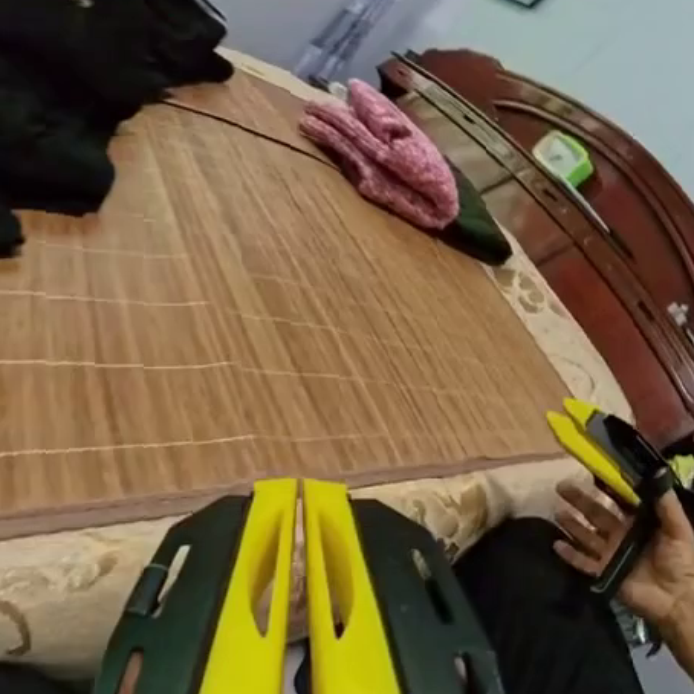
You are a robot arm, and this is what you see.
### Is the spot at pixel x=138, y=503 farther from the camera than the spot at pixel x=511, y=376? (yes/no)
No.

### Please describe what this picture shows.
The picture shows a bed with a brown slatted mat, on which dark and pink fabric items lie, with a dark reddish-brown headboard at one side and black-and-yellow grippers in the foreground, one of them beside a person's hand.

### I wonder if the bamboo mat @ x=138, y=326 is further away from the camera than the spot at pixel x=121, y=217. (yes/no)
No.

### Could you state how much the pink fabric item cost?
The price of the pink fabric item cannot be determined from the photo.

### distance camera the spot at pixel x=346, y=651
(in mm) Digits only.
63

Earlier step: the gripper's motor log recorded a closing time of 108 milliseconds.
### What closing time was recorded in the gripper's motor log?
The recorded closing time was 108 milliseconds.

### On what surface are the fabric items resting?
They are resting on a bed covered with a brown slatted mat.

